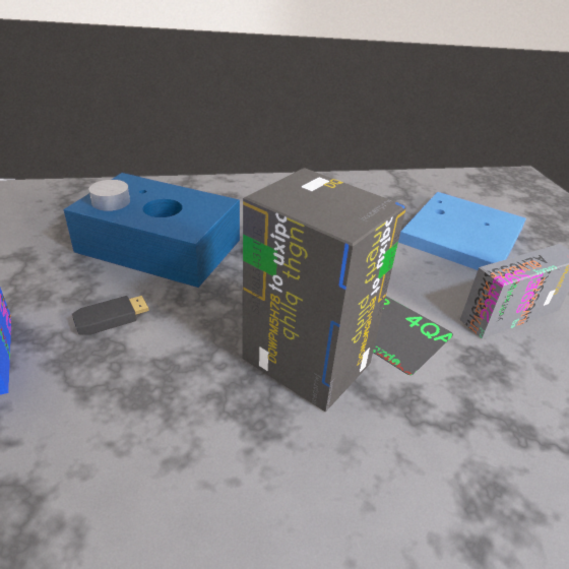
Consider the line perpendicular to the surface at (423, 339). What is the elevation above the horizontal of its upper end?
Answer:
90°.
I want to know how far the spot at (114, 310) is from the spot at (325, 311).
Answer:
6.0 inches.
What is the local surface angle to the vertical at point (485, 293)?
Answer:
0°.
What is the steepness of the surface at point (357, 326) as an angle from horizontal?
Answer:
90°.
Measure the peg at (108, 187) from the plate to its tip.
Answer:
0.5 inches.
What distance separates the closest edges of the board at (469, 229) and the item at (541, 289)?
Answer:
1.1 inches.
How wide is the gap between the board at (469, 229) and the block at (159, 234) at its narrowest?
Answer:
5.2 inches.
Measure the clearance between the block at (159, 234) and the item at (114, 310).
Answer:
1.2 inches.
